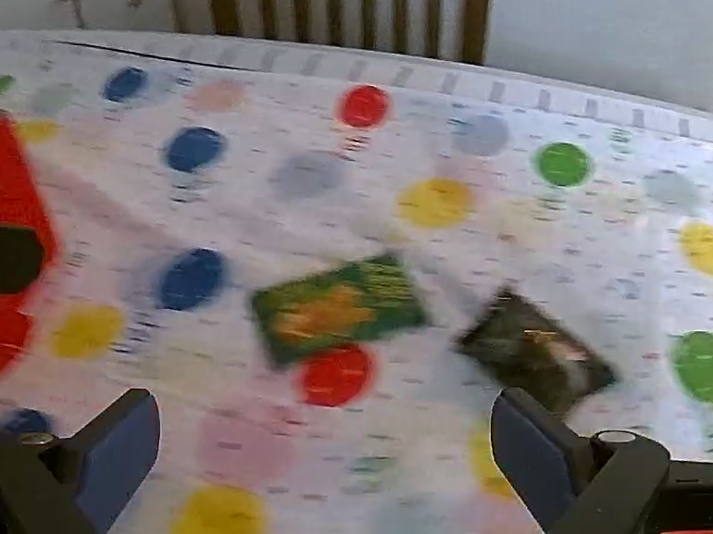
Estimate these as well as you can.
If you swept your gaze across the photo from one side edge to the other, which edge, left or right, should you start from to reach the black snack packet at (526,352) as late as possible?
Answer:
left
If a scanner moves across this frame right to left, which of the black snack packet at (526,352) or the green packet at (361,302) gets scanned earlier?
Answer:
the black snack packet
